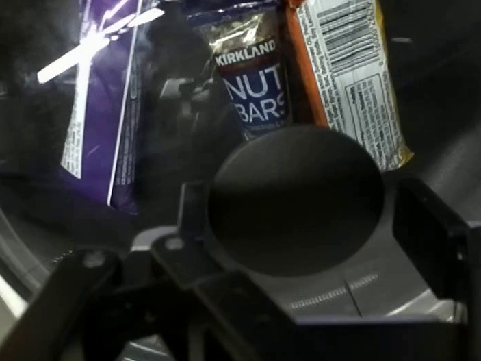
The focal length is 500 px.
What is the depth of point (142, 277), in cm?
11.9
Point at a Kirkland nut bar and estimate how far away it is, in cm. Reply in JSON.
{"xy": [250, 77], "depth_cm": 24.0}
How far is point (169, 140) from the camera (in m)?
0.273
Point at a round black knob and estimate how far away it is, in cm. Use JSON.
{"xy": [296, 200], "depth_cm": 16.3}
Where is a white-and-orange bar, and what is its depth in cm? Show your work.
Position in the image: (345, 50)
Endpoints: (302, 74), (386, 55)
Size in pixels = √((386 − 302)² + (74 − 55)²) = 86 px
True size ≈ 3.9 cm
Depth = focal length × true size ÷ size in pixels = 500 × 3.9 ÷ 86 = 22.7 cm
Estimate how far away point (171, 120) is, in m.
0.269
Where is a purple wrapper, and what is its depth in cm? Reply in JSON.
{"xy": [106, 63], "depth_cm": 23.4}
